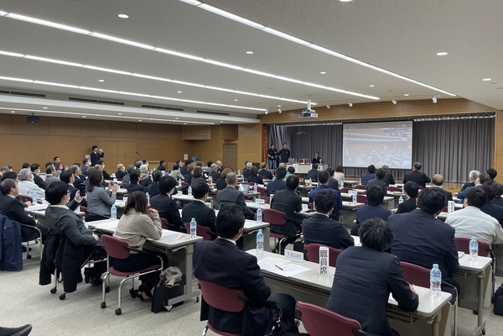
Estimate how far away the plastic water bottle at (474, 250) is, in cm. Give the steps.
Opposite edges: (473, 236), (473, 260)
True size ≈ 22.7 cm
Size in the image = 260 − 236 = 24 px
Focal length ≈ 370 px
Depth = focal length × true size / size in the image = 370 × 22.7 / 24 = 350.0 cm
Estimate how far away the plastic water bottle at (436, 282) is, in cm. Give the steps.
Opposite edges: (435, 263), (435, 297)
True size ≈ 23.7 cm
Size in the image = 297 − 263 = 34 px
Depth = focal length × true size / size in the image = 370 × 23.7 / 34 = 257.9 cm
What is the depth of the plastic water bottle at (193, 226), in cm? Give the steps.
Opposite edges: (193, 217), (193, 236)
True size ≈ 23.2 cm
Size in the image = 236 − 217 = 19 px
Depth = focal length × true size / size in the image = 370 × 23.2 / 19 = 451.8 cm
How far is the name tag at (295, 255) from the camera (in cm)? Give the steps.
Opposite edges: (284, 253), (303, 257)
True size ≈ 18.8 cm
Size in the image = √((303 − 284)² + (257 − 253)²) = 19 px
Depth = focal length × true size / size in the image = 370 × 18.8 / 19 = 366.1 cm
